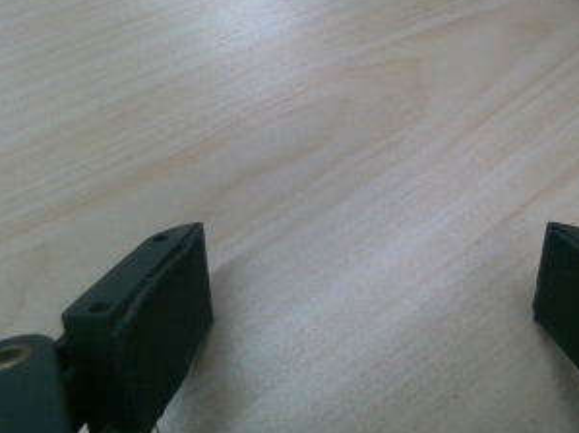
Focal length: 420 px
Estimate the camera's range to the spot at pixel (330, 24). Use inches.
6.2 inches
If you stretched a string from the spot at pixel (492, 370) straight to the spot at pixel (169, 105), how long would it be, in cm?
12.3 centimetres
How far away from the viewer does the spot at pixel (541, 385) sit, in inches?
3.6 inches
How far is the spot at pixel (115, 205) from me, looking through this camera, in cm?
12.5 centimetres
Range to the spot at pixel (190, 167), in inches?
5.1 inches
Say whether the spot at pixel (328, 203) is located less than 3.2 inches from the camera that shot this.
No
